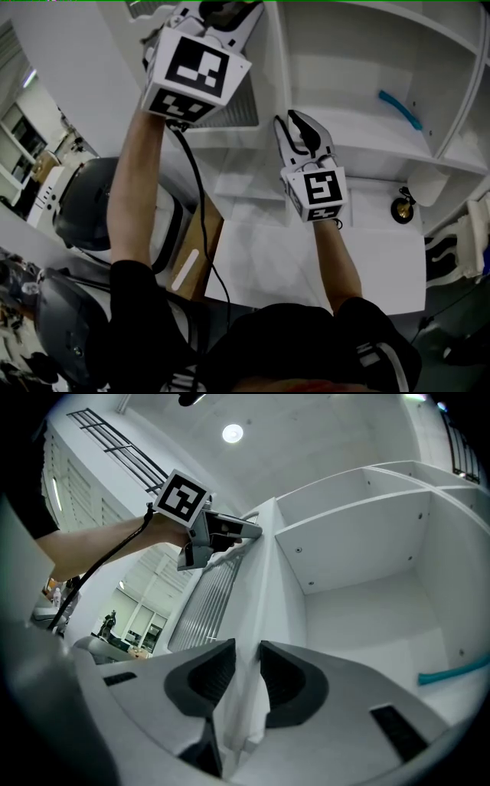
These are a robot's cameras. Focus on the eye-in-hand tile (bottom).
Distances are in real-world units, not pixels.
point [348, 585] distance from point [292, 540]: 23.5 cm
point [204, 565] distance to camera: 22.4 cm
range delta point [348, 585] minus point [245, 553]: 5.5 cm
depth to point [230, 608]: 15.8 cm
